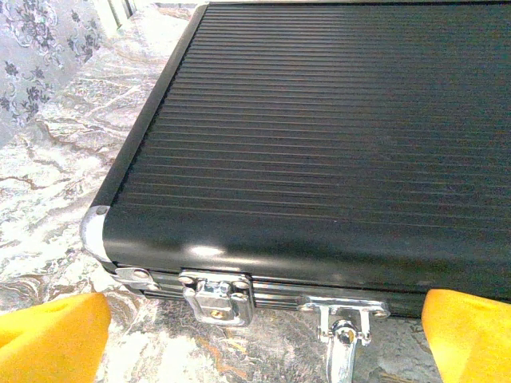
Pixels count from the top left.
To help a person at the camera spot the metal latch, should I tell them it's right or left of the metal handle fitting?
Answer:
Left.
To shift a zoomed-in viewing window from the metal latch over to the metal handle fitting, would the window move right or left?
Answer:
Right.
